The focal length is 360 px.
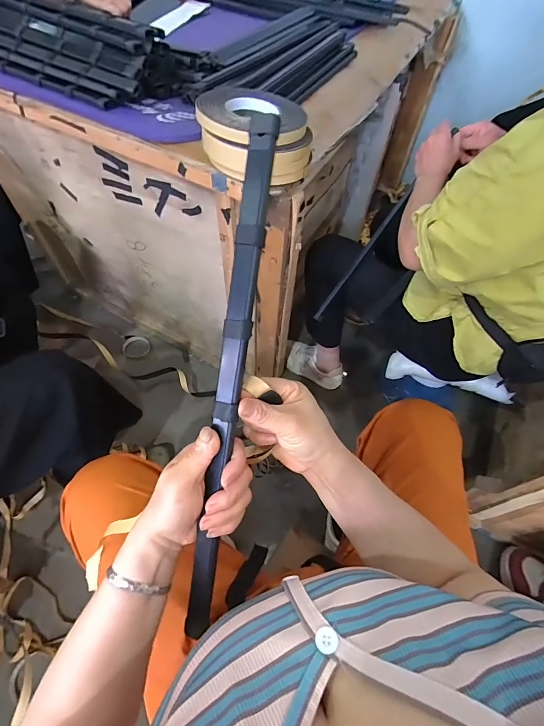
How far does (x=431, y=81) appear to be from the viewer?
49.39 inches

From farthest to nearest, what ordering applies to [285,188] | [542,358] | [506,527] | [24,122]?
[506,527] → [24,122] → [542,358] → [285,188]

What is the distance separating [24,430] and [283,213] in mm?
526

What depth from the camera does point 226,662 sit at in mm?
235

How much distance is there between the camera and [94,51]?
593mm

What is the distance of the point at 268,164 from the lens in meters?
0.271

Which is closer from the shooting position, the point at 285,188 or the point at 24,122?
the point at 285,188

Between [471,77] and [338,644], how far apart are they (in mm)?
1637

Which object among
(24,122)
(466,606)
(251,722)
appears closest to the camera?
(251,722)

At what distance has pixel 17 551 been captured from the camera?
0.801m

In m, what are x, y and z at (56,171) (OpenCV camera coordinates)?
(-0.481, -0.427, 0.793)

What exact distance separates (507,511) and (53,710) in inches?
34.19

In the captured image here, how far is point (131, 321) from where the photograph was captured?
1.174 metres

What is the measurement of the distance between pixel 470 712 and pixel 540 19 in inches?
58.91

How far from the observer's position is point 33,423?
538 mm

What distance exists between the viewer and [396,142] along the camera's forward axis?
1.492 meters

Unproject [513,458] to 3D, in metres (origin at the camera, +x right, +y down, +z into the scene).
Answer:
(0.600, 0.236, 0.884)

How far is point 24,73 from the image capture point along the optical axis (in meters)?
0.638

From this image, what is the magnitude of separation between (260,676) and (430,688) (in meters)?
0.100

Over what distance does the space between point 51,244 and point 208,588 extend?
110.0 centimetres

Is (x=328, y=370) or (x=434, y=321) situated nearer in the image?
(x=434, y=321)

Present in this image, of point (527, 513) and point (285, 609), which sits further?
point (527, 513)

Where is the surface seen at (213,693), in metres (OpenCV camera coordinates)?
(-0.036, 0.201, 0.216)
